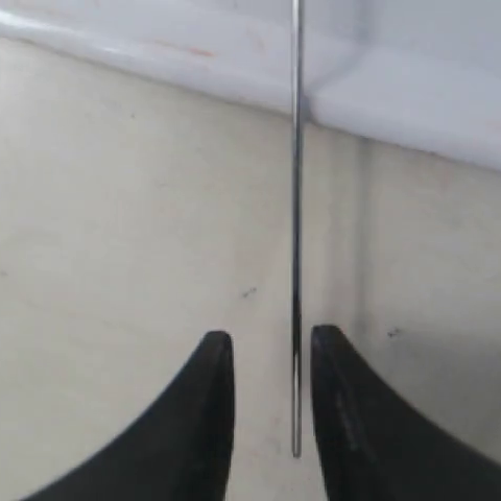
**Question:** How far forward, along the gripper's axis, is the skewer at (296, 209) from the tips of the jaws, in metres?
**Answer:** 0.026

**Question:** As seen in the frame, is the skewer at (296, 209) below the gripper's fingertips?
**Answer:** no

